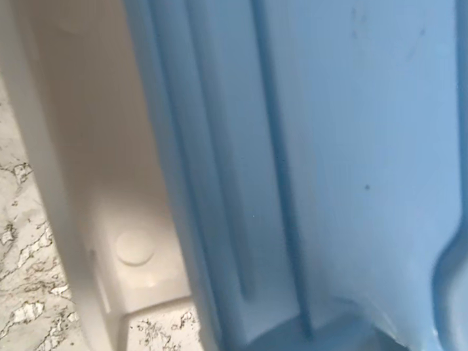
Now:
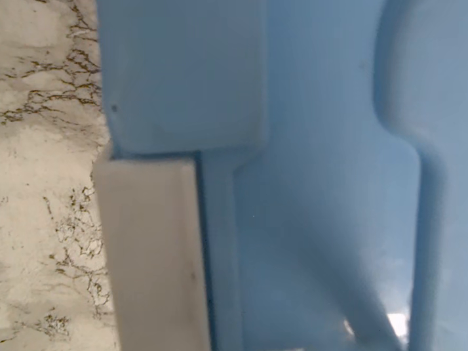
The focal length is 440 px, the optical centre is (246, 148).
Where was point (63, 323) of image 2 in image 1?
out of view
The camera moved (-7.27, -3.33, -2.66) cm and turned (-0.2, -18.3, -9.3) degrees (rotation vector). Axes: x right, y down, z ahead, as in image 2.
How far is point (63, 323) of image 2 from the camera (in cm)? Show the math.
Match in image 1: out of view, so can't triangulate
Estimated depth ≈ 28.6 cm
